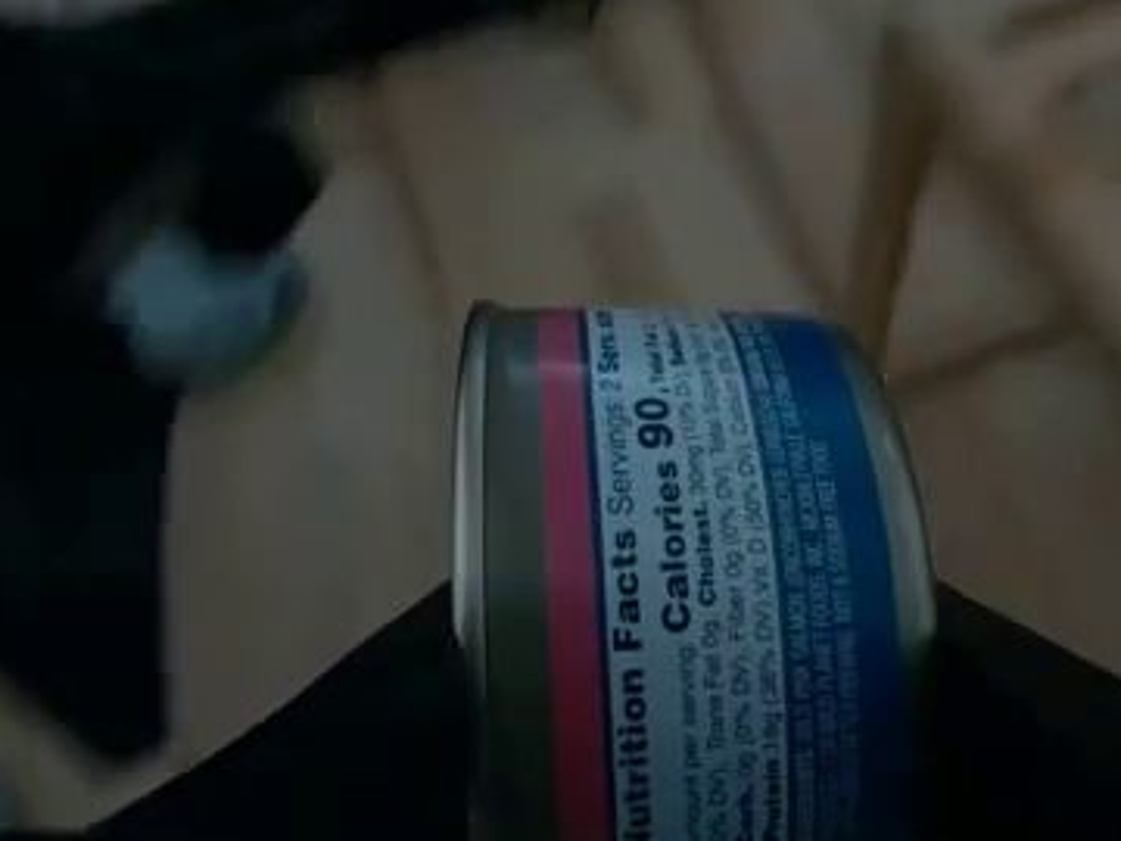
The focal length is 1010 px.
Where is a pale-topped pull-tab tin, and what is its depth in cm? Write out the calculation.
Position in the image: (695, 577)
Edge pixels: (468, 649), (926, 649)
Apparent size = 926 - 468 = 458 px
Actual size ~ 4.0 cm
Depth = focal length * actual size / apparent size = 1010 * 4.0 / 458 = 8.8 cm
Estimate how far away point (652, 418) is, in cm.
9.4
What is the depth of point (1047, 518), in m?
0.349
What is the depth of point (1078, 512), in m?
0.349
